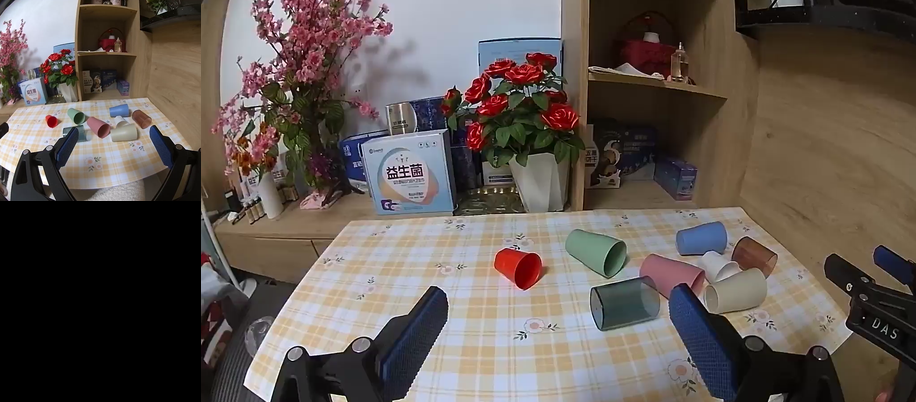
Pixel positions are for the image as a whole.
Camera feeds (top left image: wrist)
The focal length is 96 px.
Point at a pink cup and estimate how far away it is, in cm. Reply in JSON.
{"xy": [98, 127], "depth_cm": 37.9}
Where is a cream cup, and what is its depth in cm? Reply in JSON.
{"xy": [124, 133], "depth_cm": 36.9}
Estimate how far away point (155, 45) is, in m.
0.554
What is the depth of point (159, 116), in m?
0.562
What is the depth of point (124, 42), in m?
0.763
